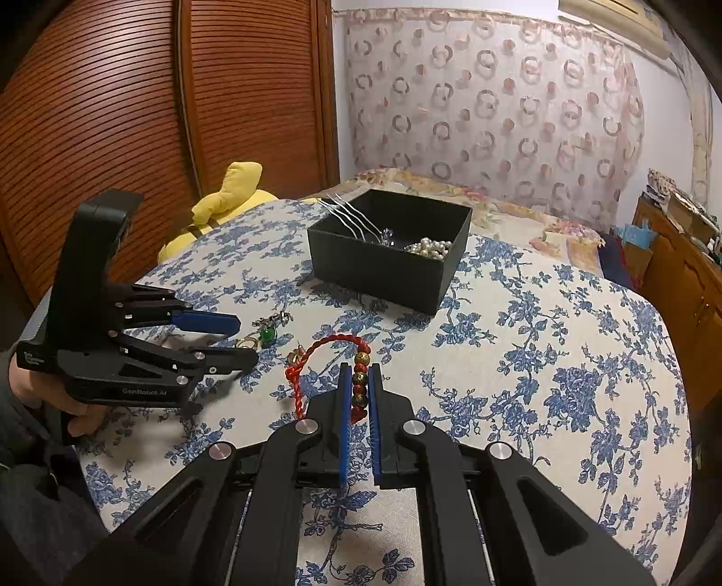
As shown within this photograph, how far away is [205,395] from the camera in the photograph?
18.1 cm

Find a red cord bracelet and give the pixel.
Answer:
(325,344)

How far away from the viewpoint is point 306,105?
1.059m

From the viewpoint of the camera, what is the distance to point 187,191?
777mm

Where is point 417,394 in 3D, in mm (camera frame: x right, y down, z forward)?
(39, 61, 180)

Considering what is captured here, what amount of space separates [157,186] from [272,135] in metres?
0.536

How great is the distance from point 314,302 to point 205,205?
532 millimetres

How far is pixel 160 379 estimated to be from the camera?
4.57 inches

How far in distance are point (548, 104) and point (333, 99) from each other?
1633mm

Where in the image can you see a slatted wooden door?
[113, 113]

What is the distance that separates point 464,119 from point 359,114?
2.846ft

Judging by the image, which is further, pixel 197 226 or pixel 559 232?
pixel 559 232

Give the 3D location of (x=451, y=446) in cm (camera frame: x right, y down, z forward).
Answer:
(2.7, 4.1, 7.0)

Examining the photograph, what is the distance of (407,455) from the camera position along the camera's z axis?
0.238 ft

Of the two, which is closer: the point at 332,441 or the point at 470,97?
the point at 332,441

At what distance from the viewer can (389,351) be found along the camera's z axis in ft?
0.687

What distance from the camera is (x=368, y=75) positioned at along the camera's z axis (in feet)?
5.422

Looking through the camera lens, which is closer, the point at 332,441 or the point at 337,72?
the point at 332,441

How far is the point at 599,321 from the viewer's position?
8.37 inches
